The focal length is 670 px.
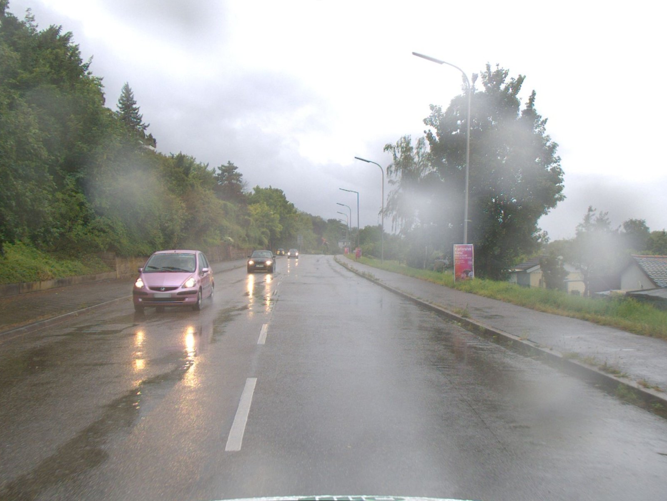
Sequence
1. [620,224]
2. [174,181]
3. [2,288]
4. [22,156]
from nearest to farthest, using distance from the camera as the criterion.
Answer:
1. [22,156]
2. [2,288]
3. [620,224]
4. [174,181]

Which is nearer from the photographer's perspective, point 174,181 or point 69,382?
point 69,382

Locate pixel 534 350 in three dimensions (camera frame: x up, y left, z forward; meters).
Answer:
(-1.50, -3.16, 10.68)

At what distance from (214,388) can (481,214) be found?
3545 centimetres

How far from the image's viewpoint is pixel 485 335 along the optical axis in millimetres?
13569

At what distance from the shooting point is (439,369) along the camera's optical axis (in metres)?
9.03

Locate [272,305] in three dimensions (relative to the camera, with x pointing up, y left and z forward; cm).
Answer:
(-145, 169, 1871)

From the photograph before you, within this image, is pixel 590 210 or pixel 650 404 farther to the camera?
pixel 590 210

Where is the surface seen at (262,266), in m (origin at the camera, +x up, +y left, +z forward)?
(-1.01, 4.71, 44.67)

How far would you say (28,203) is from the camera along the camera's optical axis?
16.4 meters

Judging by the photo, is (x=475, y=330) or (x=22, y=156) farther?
(x=22, y=156)

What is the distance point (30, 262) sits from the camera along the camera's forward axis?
22157mm

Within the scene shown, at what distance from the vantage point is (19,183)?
1635 cm

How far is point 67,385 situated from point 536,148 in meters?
38.1

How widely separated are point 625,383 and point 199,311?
37.8ft

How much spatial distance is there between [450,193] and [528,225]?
4923 millimetres

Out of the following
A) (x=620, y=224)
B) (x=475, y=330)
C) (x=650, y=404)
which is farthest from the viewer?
(x=620, y=224)

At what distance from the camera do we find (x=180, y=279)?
17.5 m

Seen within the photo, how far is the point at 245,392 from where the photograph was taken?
745 centimetres

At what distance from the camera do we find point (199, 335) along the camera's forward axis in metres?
17.4

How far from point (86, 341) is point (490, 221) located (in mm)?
32791

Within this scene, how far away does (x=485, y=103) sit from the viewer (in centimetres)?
4155

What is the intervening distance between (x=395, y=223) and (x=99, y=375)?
6846 cm
